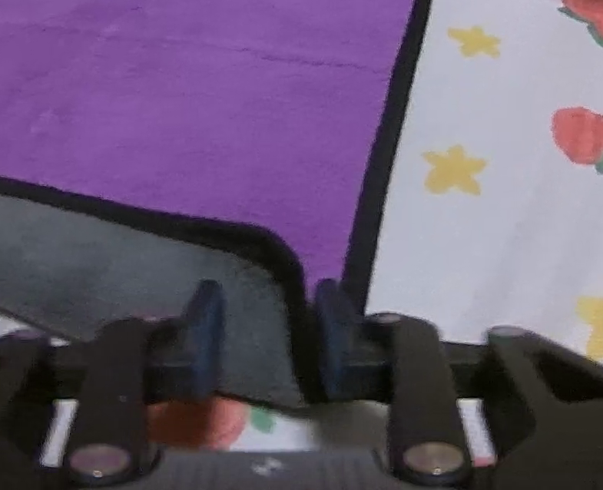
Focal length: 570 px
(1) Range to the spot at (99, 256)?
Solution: 17.7 cm.
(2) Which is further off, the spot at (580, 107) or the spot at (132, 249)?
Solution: The spot at (580, 107).
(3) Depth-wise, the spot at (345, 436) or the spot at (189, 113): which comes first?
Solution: The spot at (345, 436).
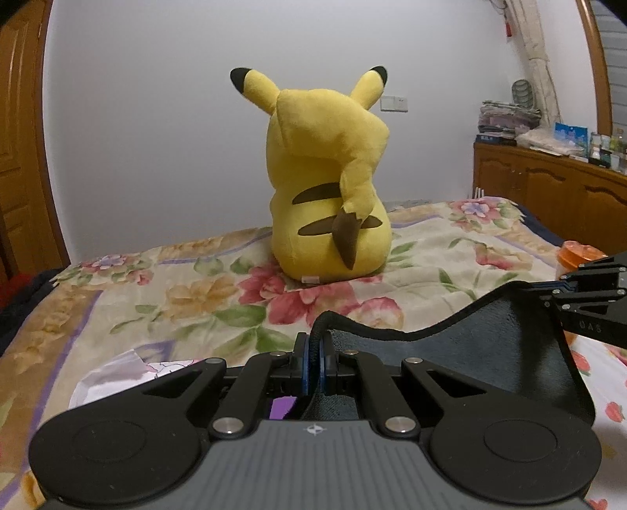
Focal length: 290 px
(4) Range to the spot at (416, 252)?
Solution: 61.2 cm.
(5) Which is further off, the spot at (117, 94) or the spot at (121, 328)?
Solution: The spot at (117, 94).
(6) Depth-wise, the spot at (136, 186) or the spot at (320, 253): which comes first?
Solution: The spot at (320, 253).
